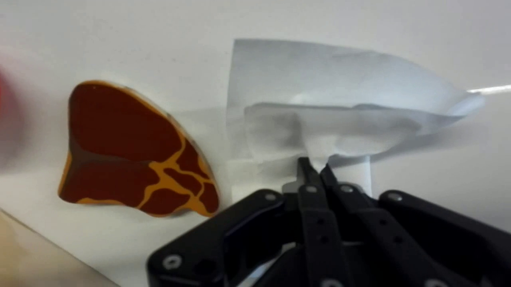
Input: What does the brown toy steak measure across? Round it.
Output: around 7 centimeters
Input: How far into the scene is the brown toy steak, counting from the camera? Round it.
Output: around 15 centimeters
